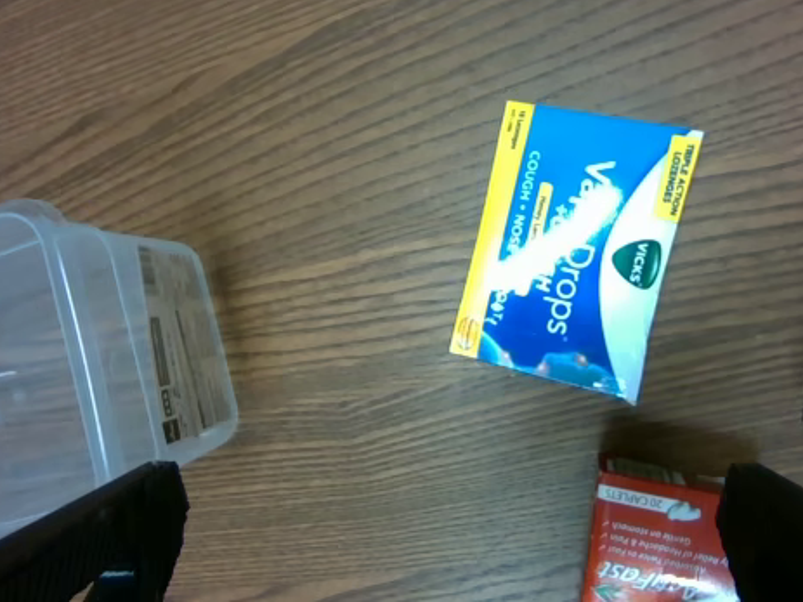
Along the approach direction, how far is the red box at pixel (654, 556) past the fingertips, in mm? Format: JSON
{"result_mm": 87}

How far left/right must the TCP travel to sit in line with the red box at pixel (654, 556), in mm? Format: JSON Positive means right.
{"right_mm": 84}

From what the wrist cam shows, up or down to be dead-on the red box at pixel (654, 556)? Format: JSON
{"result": "down"}

